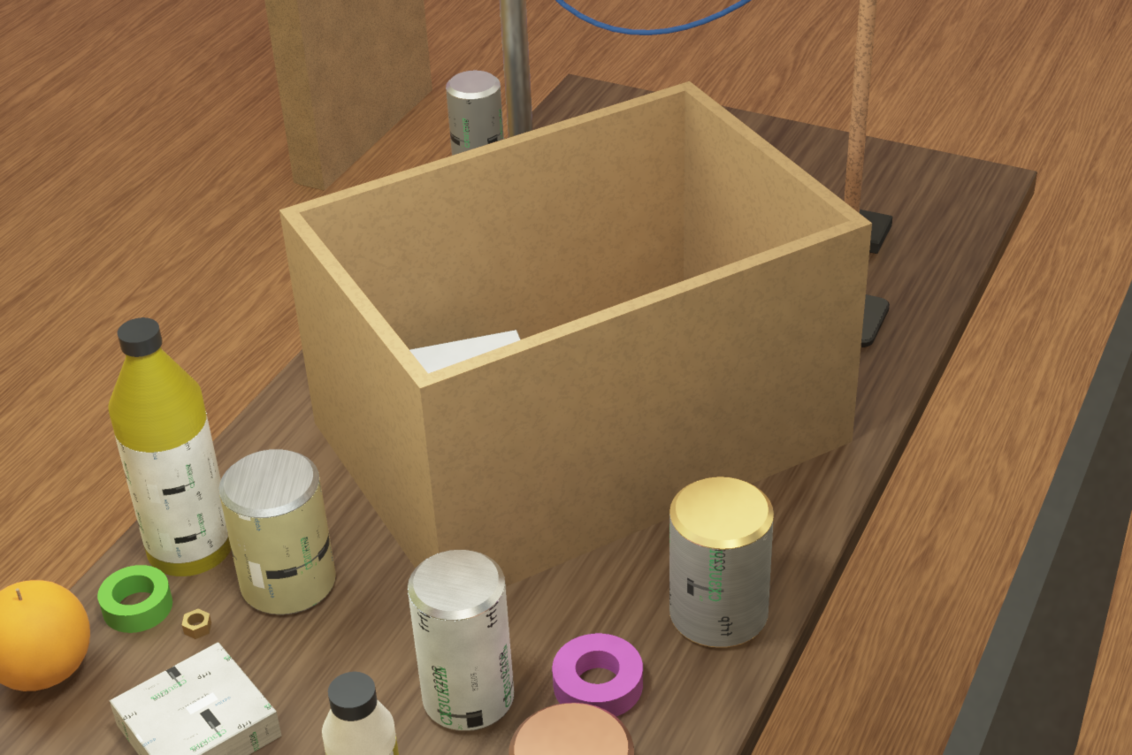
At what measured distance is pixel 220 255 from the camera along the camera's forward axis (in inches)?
125.51

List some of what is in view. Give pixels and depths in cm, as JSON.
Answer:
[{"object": "nut", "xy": [195, 619], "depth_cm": 131.1}]

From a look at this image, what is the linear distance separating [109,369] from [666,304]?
1.884 metres

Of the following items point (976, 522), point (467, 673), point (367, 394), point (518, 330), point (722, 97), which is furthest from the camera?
point (722, 97)

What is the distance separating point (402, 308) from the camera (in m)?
1.456

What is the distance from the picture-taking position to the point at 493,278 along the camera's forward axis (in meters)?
1.487

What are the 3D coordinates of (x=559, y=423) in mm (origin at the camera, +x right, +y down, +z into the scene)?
(-5, 33, 1261)

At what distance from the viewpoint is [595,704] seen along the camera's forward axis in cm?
121.5

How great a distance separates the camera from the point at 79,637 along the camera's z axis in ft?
4.083

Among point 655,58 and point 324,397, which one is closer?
point 324,397

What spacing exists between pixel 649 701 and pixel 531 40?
9.003 ft

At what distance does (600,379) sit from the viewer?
1.258m

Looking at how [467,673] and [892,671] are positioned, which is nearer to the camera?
[467,673]

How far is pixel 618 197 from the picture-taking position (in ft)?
4.947

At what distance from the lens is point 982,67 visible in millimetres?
3631

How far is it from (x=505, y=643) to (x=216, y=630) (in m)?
0.251

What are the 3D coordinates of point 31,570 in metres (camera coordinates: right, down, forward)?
(-0.794, 0.287, 2.559)

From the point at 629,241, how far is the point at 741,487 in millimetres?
364
